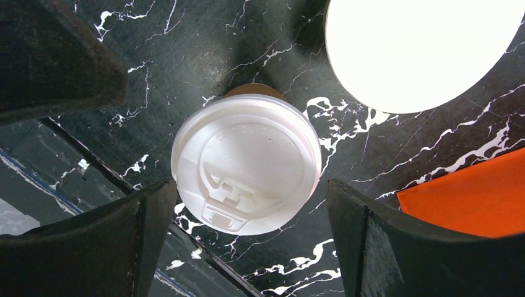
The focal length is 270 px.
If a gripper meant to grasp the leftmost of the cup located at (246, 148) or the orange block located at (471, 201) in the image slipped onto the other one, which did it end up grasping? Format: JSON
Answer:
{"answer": "the orange block"}
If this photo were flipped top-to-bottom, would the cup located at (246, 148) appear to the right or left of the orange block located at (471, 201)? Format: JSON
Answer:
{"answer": "left"}
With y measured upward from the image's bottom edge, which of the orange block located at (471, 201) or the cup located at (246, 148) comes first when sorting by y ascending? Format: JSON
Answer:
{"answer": "the orange block"}
